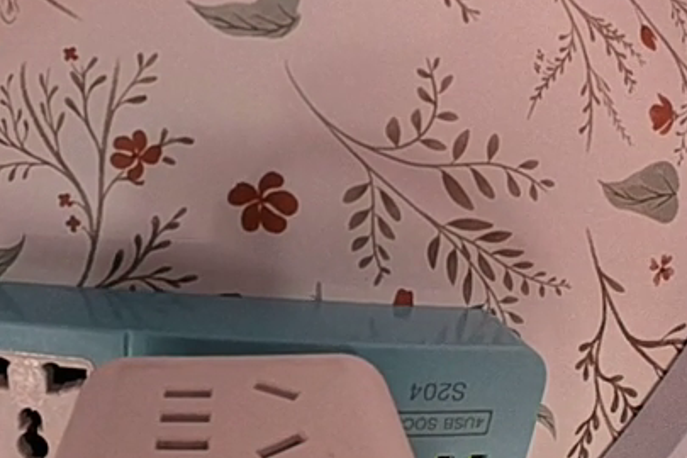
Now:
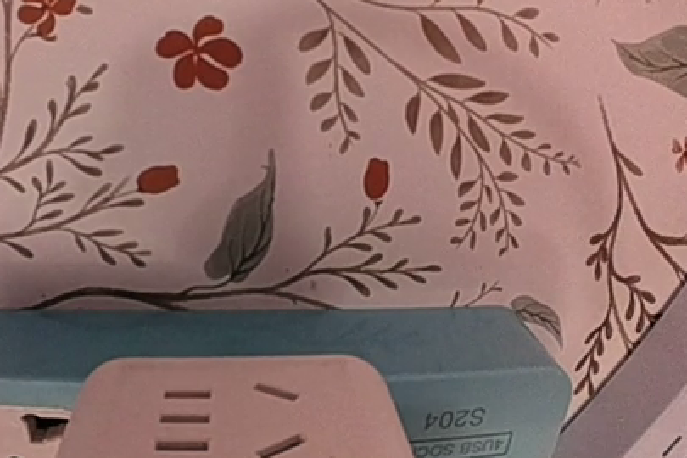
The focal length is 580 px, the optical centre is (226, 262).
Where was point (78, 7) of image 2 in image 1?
[164, 158]
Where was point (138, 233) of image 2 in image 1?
hidden
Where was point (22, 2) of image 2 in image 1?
[115, 149]
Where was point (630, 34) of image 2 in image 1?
[614, 174]
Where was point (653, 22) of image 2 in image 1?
[635, 162]
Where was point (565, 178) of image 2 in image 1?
[557, 299]
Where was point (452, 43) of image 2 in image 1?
[466, 193]
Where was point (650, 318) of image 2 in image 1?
[633, 409]
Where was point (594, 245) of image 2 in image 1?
[582, 352]
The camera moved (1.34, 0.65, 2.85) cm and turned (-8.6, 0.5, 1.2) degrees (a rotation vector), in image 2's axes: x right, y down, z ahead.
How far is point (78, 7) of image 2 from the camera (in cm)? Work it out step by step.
In image 1: (164, 158)
Lens distortion: too large to triangulate
Estimated depth ≈ 11.4 cm
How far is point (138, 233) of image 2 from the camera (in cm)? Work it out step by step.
In image 1: hidden, so can't triangulate
Estimated depth ≈ 13.3 cm
